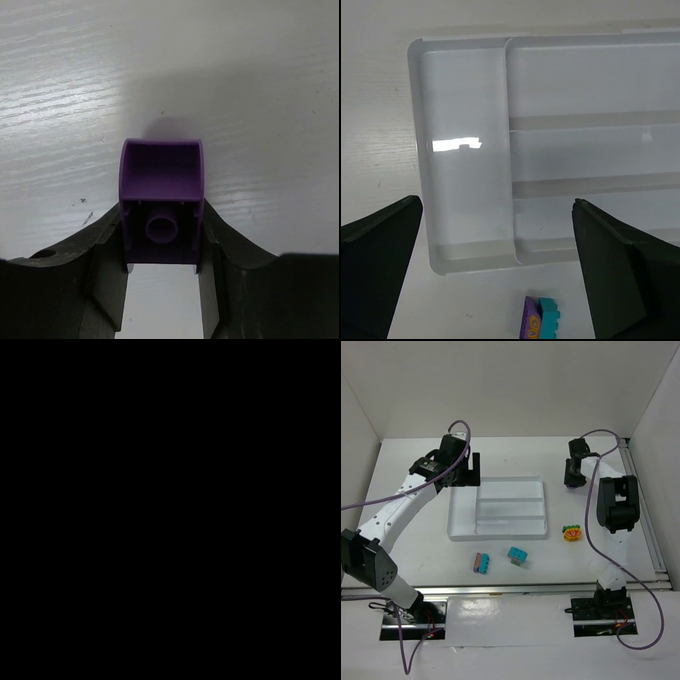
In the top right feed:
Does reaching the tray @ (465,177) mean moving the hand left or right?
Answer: Left
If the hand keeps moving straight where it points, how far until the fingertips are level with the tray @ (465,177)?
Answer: 13.6 centimetres
